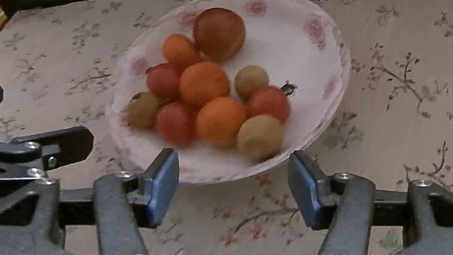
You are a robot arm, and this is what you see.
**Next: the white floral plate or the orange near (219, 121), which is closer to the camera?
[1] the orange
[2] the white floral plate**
[1]

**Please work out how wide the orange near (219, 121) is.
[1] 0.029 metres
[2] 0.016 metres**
[1]

